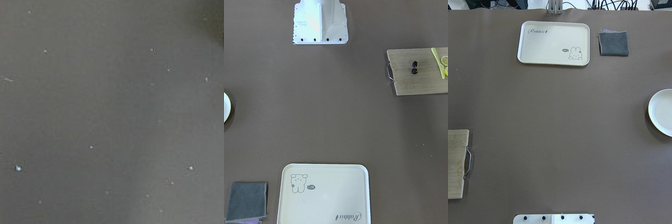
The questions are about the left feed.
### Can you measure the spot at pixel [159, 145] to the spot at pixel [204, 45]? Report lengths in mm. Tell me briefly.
Roughly 77 mm.

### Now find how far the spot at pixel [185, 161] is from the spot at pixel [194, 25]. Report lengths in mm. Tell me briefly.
It comes to 95 mm.

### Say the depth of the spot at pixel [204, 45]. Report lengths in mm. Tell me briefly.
Its depth is about 344 mm.

